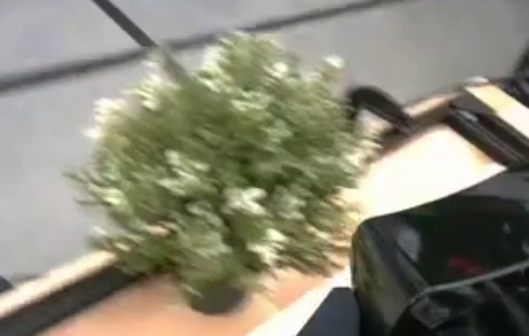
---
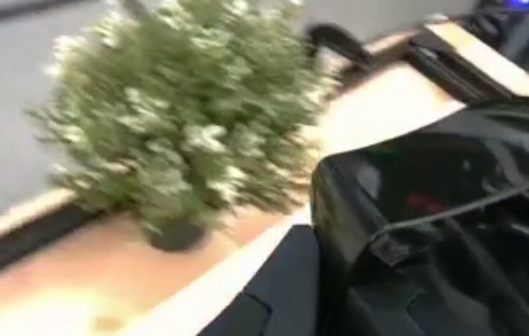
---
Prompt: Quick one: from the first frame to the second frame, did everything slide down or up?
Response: Up.

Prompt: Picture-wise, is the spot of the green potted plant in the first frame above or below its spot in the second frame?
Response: Below.

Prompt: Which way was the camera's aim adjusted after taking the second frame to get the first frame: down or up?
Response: Up.

